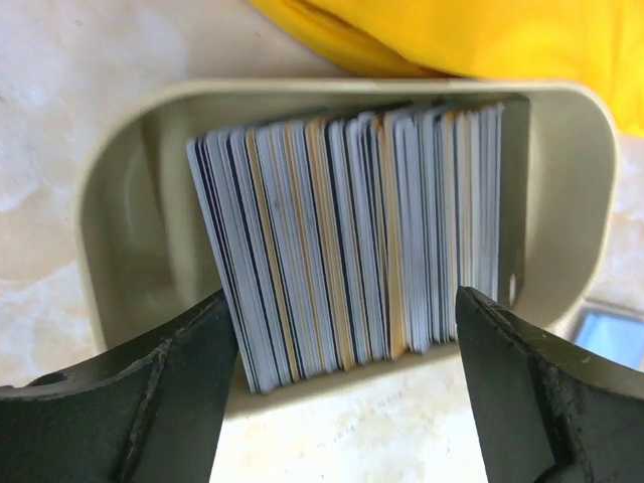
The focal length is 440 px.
Q: From the camera's point of view, is the surface at (57,202) or the surface at (527,406) farther away?
A: the surface at (57,202)
Q: The surface at (475,357) and the surface at (359,287): which of them is farther from the lens?
A: the surface at (359,287)
Q: the depth at the surface at (270,255) (meters)?
A: 0.133m
Q: Using depth, how far is the surface at (328,50) from the surface at (140,39) (meters)?
A: 0.060m
Q: Please report the distance between the lens and the surface at (328,50). (Unit: meters)
A: 0.144m
Q: Now find how far the surface at (475,357) is from the surface at (527,406). (Unit: meters)
A: 0.037m
Q: So how far away from us is the surface at (140,39) in this picture (meters)?
A: 0.140m
